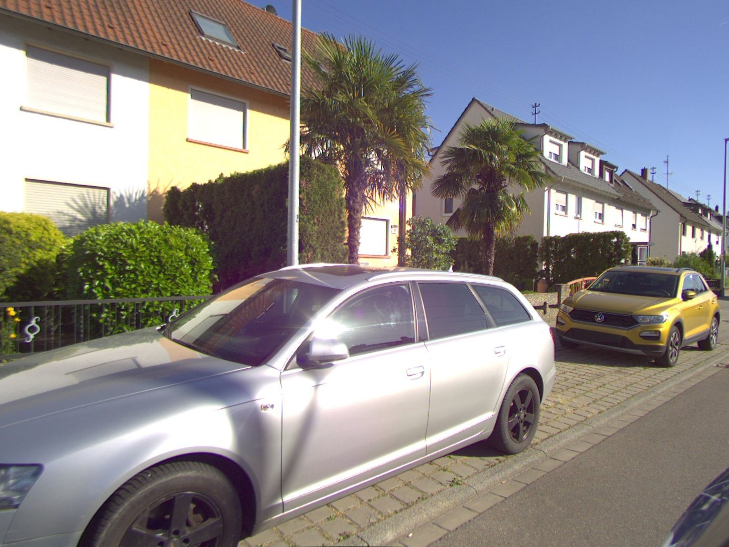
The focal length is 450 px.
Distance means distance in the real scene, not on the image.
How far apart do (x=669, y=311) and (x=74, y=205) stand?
11654mm

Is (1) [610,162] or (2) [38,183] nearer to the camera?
(2) [38,183]

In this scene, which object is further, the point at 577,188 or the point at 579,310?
the point at 577,188

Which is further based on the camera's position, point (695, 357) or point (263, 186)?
point (695, 357)

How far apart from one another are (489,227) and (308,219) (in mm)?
7540

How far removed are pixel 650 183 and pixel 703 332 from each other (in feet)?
143

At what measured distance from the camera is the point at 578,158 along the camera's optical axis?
28658mm

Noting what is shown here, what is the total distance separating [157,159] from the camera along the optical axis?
1088 centimetres

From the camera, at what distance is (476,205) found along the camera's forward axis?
1205cm

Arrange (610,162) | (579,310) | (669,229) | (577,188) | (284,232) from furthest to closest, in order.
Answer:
(669,229) > (610,162) > (577,188) > (579,310) > (284,232)

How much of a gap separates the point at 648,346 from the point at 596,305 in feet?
4.39

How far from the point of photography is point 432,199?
97.5 ft

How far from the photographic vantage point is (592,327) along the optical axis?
7596 mm

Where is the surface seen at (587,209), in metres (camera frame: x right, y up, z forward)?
(13.53, 3.71, 27.81)

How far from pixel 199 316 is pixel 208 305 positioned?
0.34 metres

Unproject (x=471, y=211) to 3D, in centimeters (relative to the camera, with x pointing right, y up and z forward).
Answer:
(282, 159, 1208)

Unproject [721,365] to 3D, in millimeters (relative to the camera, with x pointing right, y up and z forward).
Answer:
(5833, -1452, 7590)

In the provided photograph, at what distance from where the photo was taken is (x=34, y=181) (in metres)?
9.31

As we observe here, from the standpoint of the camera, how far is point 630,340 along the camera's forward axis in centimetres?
718

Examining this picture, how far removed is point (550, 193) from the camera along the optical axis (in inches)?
959

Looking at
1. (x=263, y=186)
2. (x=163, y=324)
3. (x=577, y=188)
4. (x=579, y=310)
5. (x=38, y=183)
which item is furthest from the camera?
(x=577, y=188)

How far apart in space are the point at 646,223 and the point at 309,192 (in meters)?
37.1

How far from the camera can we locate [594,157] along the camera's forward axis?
3010cm
